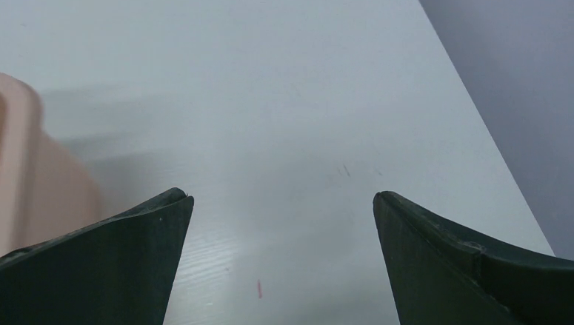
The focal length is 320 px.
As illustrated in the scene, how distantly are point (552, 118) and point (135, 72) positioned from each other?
45.2 cm

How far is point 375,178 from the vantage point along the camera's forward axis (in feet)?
1.124

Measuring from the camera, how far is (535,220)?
0.339m

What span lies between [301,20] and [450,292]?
40.4cm

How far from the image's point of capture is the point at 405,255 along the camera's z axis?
4.40 inches

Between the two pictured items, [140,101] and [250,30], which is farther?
[250,30]

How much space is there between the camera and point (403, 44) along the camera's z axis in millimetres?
416

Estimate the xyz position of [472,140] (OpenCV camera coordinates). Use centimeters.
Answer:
(21.6, -2.6, 36.9)

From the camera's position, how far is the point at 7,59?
362 millimetres

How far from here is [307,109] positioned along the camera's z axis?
369 mm

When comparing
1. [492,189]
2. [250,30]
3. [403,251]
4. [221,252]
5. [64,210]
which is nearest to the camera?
[403,251]

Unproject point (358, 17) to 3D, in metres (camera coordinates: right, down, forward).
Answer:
(0.096, -0.197, 0.429)

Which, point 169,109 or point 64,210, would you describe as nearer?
point 64,210

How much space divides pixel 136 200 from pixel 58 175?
106mm

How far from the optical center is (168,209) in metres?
0.122

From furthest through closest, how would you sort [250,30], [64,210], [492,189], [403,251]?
[250,30] → [492,189] → [64,210] → [403,251]

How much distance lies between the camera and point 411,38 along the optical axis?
422 mm

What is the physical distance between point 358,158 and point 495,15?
0.764ft

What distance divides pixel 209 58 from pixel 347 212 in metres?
0.243

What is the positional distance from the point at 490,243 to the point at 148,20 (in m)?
0.438

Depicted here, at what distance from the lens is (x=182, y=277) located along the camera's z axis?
29.2 centimetres

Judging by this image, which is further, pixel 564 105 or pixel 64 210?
pixel 564 105

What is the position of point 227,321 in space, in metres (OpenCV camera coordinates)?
(-0.053, 0.140, 0.281)
